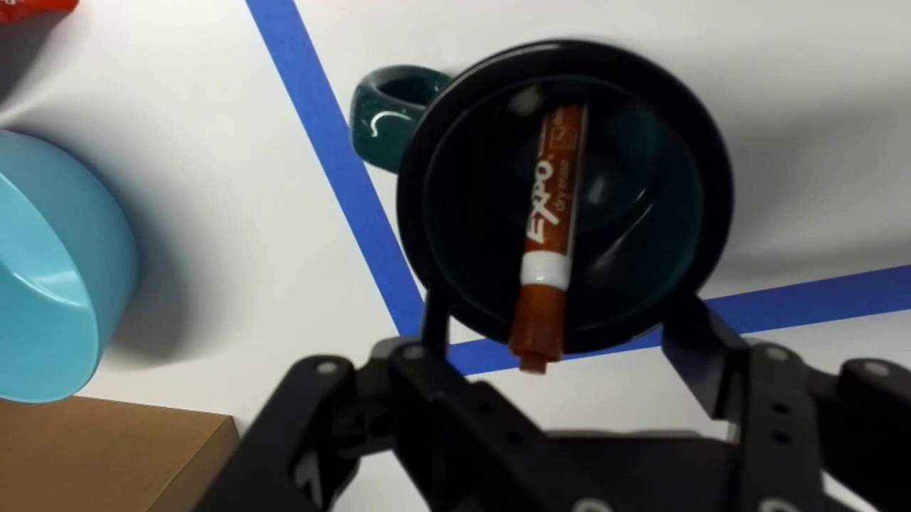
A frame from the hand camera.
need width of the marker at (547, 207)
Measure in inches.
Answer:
0.7 inches
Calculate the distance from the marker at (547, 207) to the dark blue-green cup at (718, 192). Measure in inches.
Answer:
2.1 inches
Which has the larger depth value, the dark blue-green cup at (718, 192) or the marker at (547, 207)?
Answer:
the marker
